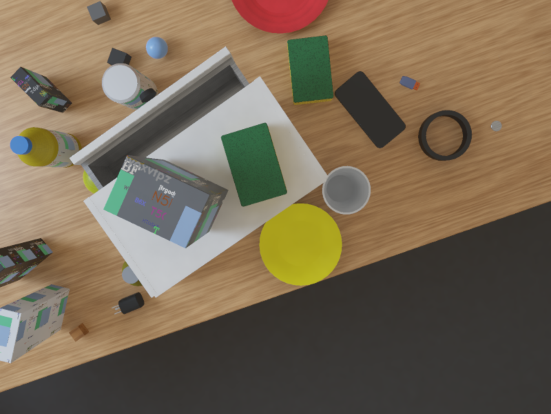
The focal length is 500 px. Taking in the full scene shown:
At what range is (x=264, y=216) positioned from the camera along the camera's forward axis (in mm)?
725

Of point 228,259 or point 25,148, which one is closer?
point 25,148

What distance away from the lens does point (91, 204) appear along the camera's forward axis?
28.76 inches

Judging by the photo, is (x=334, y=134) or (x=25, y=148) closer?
(x=25, y=148)

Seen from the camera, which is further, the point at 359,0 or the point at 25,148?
the point at 359,0

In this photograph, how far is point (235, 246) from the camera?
97.9 centimetres

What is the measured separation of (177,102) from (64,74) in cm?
35.2

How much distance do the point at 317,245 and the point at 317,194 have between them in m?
0.10

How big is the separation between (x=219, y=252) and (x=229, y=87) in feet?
0.93

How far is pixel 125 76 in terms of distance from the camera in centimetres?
84.2

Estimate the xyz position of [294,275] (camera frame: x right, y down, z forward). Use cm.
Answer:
(3.7, 13.3, 96.6)

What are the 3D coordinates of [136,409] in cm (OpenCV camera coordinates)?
(-51.5, 74.6, 184.2)

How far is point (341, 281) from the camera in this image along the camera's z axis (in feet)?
5.87

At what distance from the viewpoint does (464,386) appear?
180.2 cm

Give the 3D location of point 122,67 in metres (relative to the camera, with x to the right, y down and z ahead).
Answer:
(-0.257, -0.235, 0.841)

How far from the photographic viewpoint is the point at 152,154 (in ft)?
2.37

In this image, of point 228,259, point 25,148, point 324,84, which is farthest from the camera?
point 228,259

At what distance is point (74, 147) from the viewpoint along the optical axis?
0.94m

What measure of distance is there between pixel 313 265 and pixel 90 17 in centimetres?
64.2

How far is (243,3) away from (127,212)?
21.61 inches

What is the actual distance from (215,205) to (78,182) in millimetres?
453

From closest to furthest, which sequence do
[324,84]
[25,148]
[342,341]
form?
[25,148] → [324,84] → [342,341]

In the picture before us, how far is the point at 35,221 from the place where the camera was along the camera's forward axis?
3.237ft
